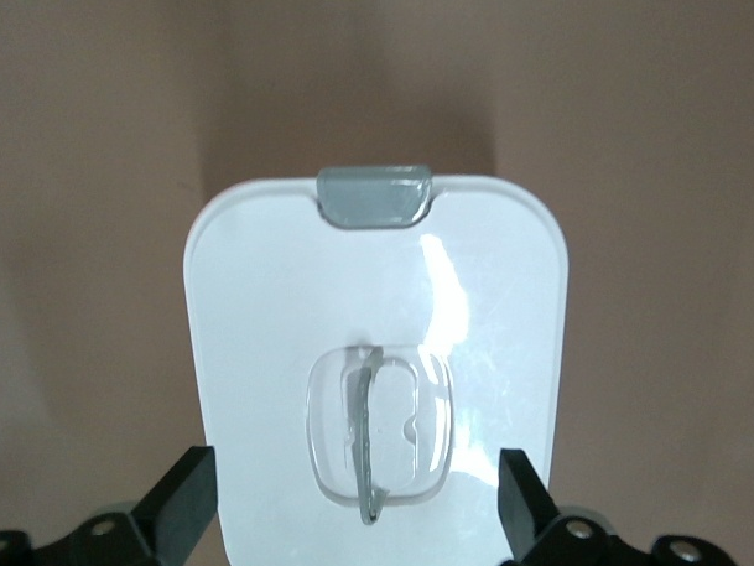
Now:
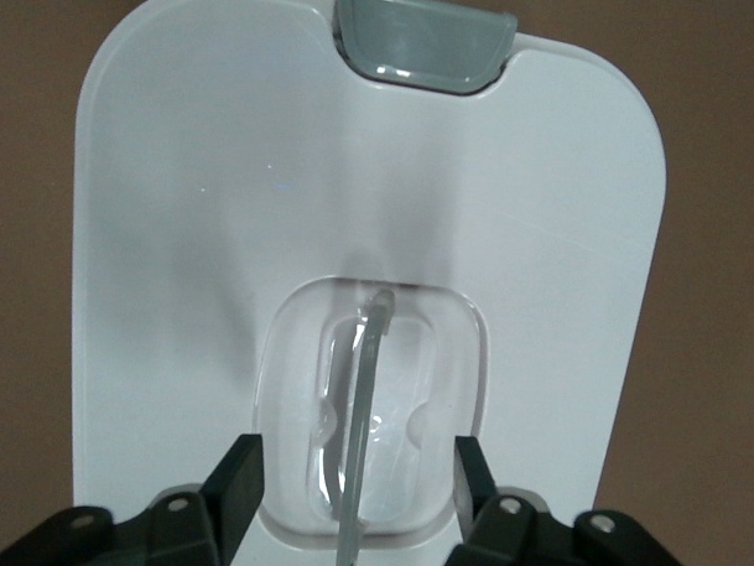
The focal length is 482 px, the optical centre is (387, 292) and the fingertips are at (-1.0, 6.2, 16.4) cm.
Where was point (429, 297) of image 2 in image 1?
[407, 350]
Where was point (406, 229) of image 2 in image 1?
[384, 312]
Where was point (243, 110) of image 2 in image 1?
[272, 259]
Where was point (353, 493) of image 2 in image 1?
[362, 476]
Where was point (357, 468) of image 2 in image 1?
[362, 461]
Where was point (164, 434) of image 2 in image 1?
[258, 442]
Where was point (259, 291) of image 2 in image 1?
[299, 359]
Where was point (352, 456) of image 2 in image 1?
[360, 453]
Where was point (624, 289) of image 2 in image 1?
[543, 332]
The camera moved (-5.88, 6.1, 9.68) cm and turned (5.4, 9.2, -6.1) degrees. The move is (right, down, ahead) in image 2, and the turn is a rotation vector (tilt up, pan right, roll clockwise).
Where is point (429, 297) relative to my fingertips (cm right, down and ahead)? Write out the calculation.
In image 1: (407, 350)
Lens distortion: small
Without the rotation = (407, 350) rotated by (-5.4, -9.2, 6.1) degrees = (320, 395)
Parallax in x = 320 − 429 = -109 px
Pixels from centre = 320 − 387 = -67 px
Depth = (focal length × move right − pixels from centre × move ahead) / parallax = (482 × (-5.88) − (-67) × 9.68) / (-109) = (-2834.16 − (-648.56)) / (-109) = -2185.6 / (-109) = 20.1 cm
Right of the camera = (x − centre x) × depth / focal length = (429 − 387) × 20.1 / 482 = 1.8 cm
Down from the camera = (y − centre y) × depth / focal length = (297 − 292) × 20.1 / 482 = 0.2 cm
From the fingertips = (right, down, depth) − fingertips = (1.8, 0.2, 20.1) − (-1.0, 6.2, 16.4) = (2.8, -6.0, 3.7) cm
Between the fingers? no
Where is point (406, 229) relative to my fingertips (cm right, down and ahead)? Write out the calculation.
In image 1: (384, 312)
Lens distortion: small
Without the rotation = (384, 312) rotated by (-5.4, -9.2, 6.1) degrees = (301, 354)
Parallax in y = 354 − 229 = 125 px
Pixels from centre = 354 − 292 = 62 px
Depth = (focal length × move down − pixels from centre × move ahead) / parallax = (482 × 6.1 − 62 × 9.68) / 125 = (2940.2 − 600.16) / 125 = 2340.04 / 125 = 18.7 cm
Right of the camera = (x − centre x) × depth / focal length = (406 − 387) × 18.7 / 482 = 0.7 cm
Down from the camera = (y − centre y) × depth / focal length = (229 − 292) × 18.7 / 482 = -2.4 cm
From the fingertips = (right, down, depth) − fingertips = (0.7, -2.4, 18.7) − (-1.0, 6.2, 16.4) = (1.7, -8.6, 2.3) cm
Between the fingers? no
